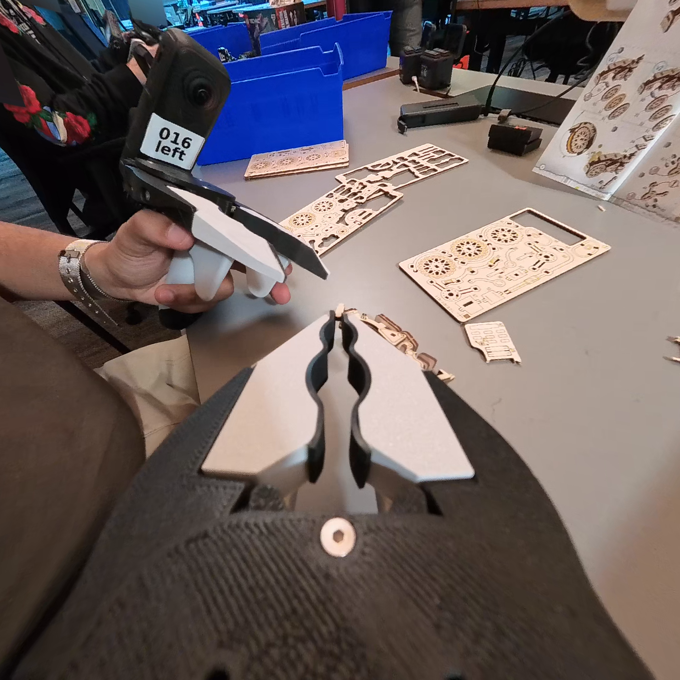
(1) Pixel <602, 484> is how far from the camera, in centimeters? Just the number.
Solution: 15.0
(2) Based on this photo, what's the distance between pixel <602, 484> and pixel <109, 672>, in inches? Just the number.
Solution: 8.1
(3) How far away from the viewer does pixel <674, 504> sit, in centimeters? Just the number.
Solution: 14.1
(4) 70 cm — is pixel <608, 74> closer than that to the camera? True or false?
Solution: true
